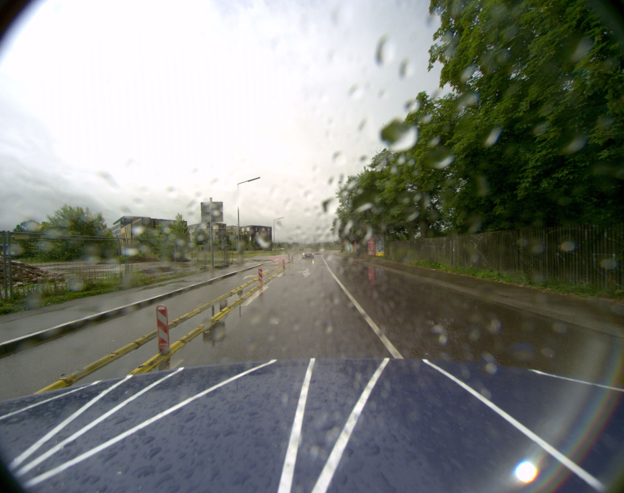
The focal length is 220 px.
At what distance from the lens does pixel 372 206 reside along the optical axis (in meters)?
19.9

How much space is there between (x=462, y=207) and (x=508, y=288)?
10.5 ft

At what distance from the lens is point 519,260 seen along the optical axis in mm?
8286

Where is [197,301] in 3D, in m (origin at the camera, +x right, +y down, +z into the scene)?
(-3.95, 1.77, 7.46)

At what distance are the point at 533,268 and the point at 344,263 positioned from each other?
14.7 meters

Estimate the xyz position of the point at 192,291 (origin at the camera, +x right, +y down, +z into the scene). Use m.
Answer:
(-5.05, 1.76, 9.14)

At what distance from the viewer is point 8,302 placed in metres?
5.57

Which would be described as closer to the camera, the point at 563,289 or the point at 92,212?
the point at 563,289

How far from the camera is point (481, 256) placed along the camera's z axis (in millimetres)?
10115

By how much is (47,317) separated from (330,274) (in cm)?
1086

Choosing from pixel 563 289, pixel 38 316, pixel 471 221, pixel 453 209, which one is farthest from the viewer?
pixel 453 209

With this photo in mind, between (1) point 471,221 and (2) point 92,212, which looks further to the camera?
(2) point 92,212

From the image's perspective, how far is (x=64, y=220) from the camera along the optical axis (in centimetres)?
3310

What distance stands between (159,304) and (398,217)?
15341 mm

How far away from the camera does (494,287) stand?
7.96 metres

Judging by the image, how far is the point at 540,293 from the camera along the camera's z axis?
6.69 metres

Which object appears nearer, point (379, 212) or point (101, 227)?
point (379, 212)

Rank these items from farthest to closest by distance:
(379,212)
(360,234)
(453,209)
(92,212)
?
(92,212), (360,234), (379,212), (453,209)

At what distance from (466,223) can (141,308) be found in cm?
1158

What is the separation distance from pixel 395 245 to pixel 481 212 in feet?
44.8

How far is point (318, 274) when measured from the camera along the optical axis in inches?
540

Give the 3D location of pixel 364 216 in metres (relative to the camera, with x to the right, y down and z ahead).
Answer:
(5.47, -3.49, 23.29)

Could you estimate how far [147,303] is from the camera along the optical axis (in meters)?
6.98
